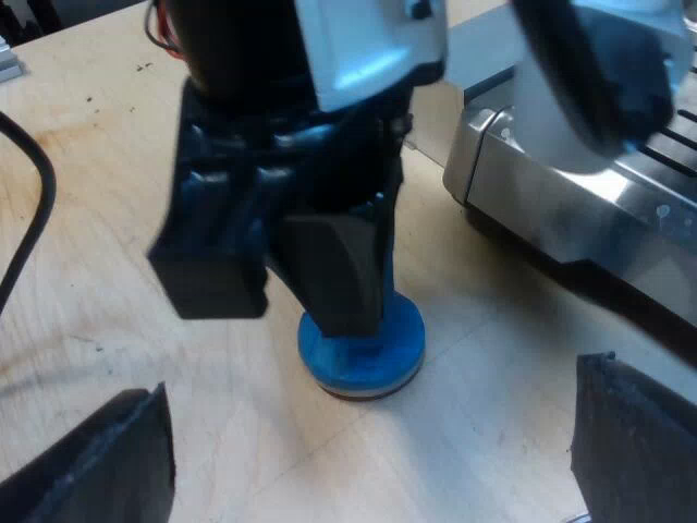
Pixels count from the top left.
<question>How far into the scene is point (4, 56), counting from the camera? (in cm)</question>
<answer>45.0cm.</answer>
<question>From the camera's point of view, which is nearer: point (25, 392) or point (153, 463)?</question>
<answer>Point (153, 463).</answer>
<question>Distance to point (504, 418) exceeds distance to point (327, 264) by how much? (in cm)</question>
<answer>4.5cm.</answer>
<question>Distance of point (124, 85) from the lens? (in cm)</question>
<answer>43.8cm.</answer>
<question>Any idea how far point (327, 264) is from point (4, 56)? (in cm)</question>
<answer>36.7cm.</answer>
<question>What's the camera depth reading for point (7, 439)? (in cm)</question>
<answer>25.6cm.</answer>
